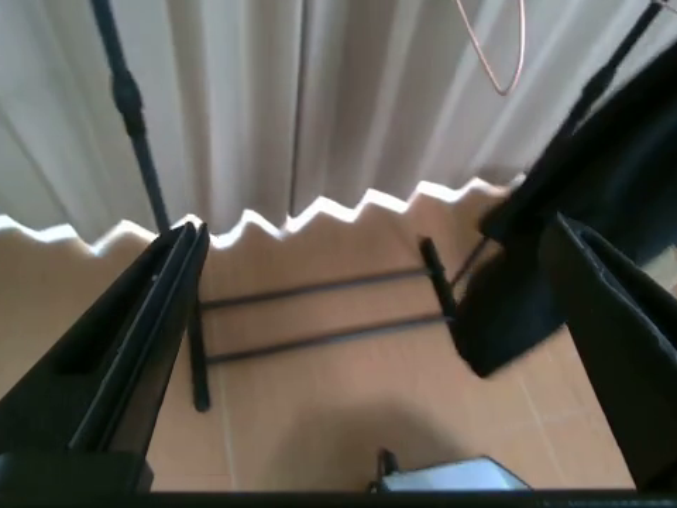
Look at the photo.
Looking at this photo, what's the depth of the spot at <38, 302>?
Around 1.31 metres
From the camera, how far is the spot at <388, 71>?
Around 1.14 metres
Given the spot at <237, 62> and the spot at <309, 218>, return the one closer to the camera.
The spot at <237, 62>
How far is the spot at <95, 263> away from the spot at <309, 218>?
Around 0.68 metres
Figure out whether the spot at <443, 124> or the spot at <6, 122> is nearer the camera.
The spot at <6, 122>
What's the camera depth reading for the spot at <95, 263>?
Around 1.40 metres
